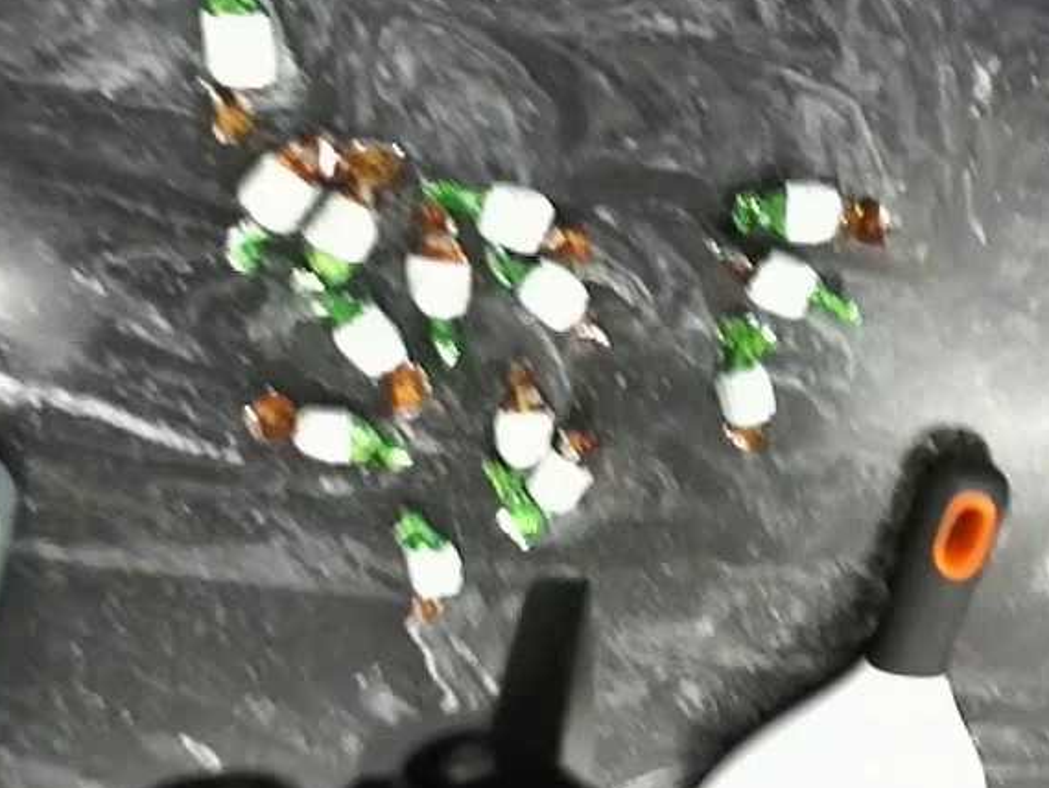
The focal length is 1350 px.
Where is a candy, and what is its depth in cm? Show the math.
Location: (799, 213)
Opposite edges: (732, 213), (885, 213)
Span in the image = 885 - 732 = 153 px
Real span: about 5.6 cm
Distance from the camera = focal length * real span / span in the image = 1350 * 5.6 / 153 = 49.4 cm
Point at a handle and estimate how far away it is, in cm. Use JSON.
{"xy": [961, 495], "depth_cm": 54.0}
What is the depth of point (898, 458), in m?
0.554
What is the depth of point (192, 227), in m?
0.467
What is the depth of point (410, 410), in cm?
52.1
